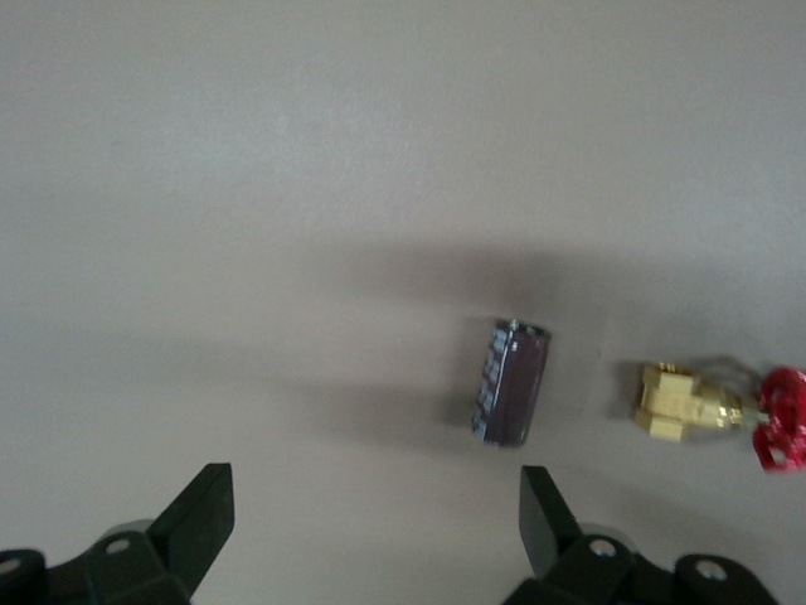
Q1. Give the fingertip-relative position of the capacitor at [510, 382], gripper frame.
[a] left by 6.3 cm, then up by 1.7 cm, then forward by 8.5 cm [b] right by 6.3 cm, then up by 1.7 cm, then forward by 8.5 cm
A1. [b] right by 6.3 cm, then up by 1.7 cm, then forward by 8.5 cm

